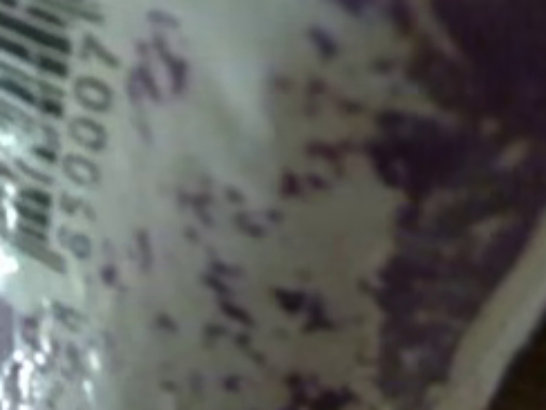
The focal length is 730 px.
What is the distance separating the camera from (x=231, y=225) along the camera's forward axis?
0.05m

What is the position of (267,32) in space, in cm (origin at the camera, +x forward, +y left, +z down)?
(4.8, 0.1, -1.1)

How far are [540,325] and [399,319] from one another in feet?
0.11

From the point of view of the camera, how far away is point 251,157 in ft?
0.16

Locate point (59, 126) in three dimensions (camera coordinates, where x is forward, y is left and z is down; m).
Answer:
(0.053, 0.016, -0.006)

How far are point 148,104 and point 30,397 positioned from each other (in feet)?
0.09

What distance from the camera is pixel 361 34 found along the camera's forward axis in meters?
0.05

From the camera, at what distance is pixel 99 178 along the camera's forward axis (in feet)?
0.17

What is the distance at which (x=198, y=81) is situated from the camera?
0.05 meters

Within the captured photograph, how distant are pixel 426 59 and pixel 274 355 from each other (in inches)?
0.92

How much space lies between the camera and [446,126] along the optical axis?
0.170 ft

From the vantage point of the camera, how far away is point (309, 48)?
4.8cm

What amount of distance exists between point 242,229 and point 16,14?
0.02 meters

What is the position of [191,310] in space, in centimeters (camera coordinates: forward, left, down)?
(5.3, 0.6, 0.8)

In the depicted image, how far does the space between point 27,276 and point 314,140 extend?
0.03 metres

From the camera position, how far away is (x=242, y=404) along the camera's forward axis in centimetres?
5.6

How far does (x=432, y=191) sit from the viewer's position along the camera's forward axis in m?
0.05
